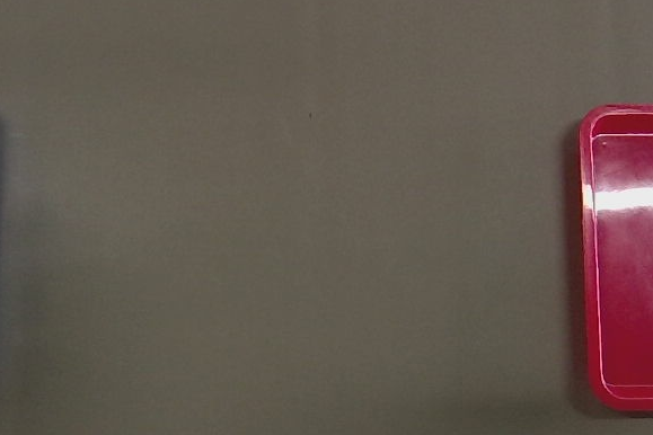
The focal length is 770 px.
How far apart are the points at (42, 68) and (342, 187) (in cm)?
37.0
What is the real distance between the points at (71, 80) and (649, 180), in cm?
66.3
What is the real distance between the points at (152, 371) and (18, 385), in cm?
14.7
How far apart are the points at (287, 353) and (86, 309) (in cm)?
22.7
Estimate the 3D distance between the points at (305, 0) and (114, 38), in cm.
22.4
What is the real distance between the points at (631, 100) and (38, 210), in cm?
68.3
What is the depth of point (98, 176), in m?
0.875
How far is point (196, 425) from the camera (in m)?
0.842
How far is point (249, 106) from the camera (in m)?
0.880
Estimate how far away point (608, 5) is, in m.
0.889
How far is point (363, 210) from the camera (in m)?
0.869
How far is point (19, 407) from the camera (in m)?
0.843
